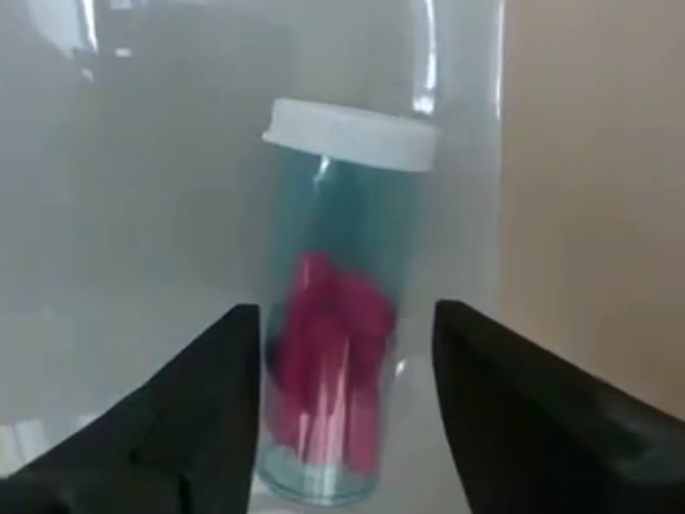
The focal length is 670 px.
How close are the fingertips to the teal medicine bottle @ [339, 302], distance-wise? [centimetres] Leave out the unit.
0.8

